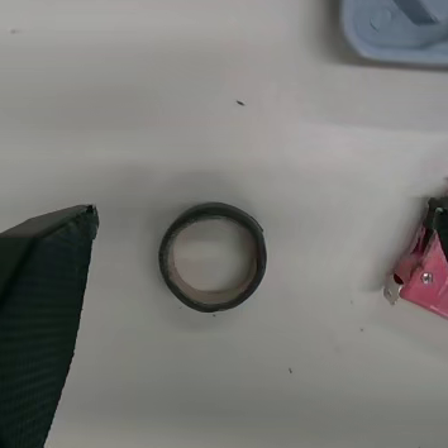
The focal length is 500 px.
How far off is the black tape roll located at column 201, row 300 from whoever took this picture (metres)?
That's 0.184 m.
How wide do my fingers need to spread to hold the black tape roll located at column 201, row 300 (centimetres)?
Something like 4.0 cm.
